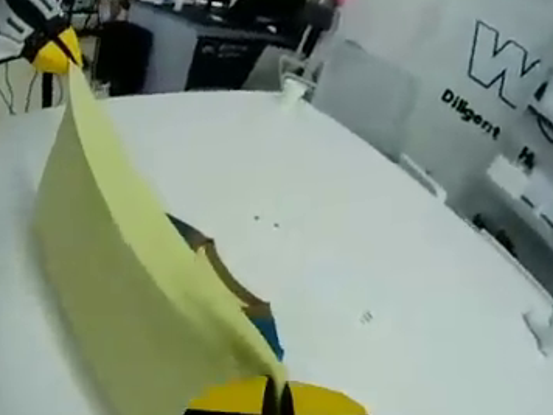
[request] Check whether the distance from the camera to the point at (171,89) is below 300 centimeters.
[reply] yes
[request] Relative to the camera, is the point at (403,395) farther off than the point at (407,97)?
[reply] no
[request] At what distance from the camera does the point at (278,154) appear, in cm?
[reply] Close to 71.7 centimeters.
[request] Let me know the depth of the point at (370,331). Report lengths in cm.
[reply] Around 41.6 centimeters.
